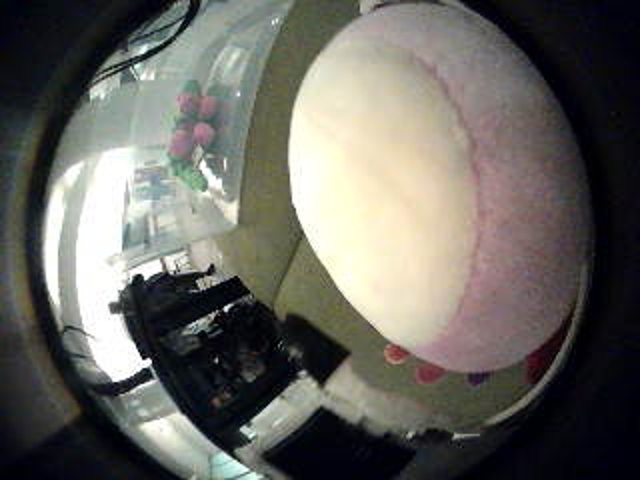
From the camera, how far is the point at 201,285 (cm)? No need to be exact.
around 299 cm
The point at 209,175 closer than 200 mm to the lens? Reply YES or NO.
YES
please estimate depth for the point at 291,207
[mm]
around 155 mm
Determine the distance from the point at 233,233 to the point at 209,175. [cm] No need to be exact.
around 13 cm
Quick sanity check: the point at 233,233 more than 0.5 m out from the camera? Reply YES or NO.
NO
